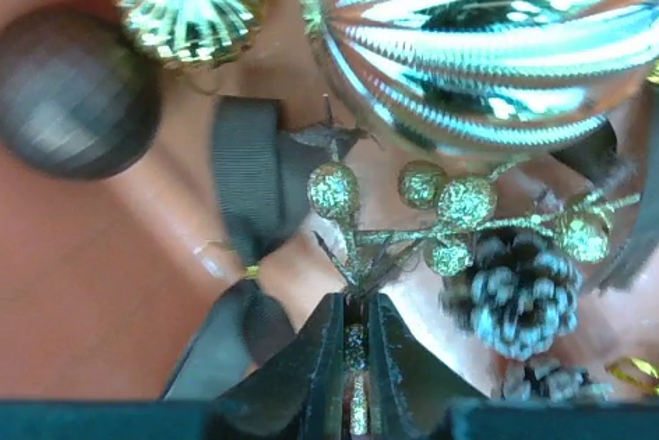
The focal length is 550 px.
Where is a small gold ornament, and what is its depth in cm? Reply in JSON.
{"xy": [420, 180], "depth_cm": 13.9}
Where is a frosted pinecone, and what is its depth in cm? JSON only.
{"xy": [514, 296], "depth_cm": 15.2}
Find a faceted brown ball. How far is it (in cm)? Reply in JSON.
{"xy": [70, 94], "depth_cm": 14.0}
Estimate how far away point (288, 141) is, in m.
0.163
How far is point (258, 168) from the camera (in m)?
0.162
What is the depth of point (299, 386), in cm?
8.5
